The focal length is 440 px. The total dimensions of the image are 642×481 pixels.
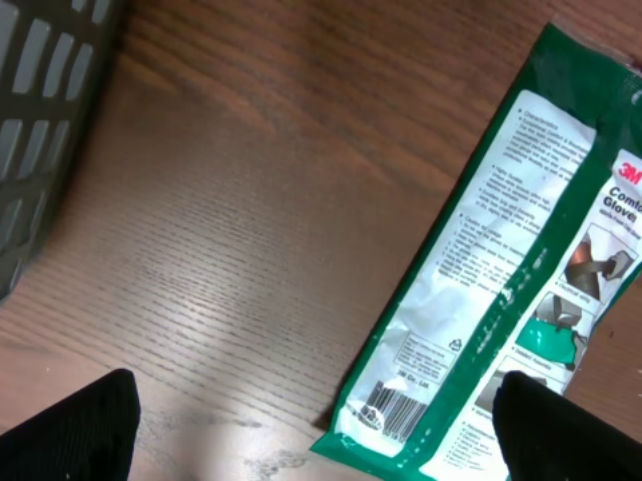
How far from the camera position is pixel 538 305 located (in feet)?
0.88

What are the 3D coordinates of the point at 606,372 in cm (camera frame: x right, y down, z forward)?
(19.6, 9.1, 29.9)

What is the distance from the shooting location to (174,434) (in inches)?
11.47

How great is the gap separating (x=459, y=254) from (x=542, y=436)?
195mm

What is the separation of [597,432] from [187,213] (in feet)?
0.77

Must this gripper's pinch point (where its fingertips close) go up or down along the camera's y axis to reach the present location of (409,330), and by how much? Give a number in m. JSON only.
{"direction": "down", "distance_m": 0.023}

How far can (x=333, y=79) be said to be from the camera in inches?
9.84

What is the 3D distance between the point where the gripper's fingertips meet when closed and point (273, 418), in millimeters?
218

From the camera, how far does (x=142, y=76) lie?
0.24 metres

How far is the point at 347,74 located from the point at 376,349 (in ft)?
0.55

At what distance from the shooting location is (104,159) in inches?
9.92

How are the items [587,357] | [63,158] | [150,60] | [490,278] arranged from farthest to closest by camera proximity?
[587,357] → [490,278] → [150,60] → [63,158]

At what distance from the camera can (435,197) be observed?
0.27 meters

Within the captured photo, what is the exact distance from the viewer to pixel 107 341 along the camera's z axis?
0.28m

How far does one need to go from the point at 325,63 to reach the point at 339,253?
0.11 m

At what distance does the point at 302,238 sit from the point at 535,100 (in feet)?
0.52

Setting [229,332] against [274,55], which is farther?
[229,332]

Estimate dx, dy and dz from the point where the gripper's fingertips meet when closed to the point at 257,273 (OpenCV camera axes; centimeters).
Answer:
(-3.7, -1.3, 17.6)

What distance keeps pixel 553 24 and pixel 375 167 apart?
130 mm

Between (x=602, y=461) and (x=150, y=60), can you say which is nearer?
(x=602, y=461)

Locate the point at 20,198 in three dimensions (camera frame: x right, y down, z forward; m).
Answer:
(-0.130, -0.018, 0.184)

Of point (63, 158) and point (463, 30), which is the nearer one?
point (63, 158)

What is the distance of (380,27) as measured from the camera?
246 mm

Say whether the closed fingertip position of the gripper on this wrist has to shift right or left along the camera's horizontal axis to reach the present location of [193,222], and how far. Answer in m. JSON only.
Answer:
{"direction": "left", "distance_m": 0.075}

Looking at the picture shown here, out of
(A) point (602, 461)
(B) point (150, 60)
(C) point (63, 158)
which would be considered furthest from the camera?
(B) point (150, 60)

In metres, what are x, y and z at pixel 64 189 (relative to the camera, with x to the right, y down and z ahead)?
(-0.152, -0.031, 0.254)

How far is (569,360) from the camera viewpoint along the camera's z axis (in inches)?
10.82
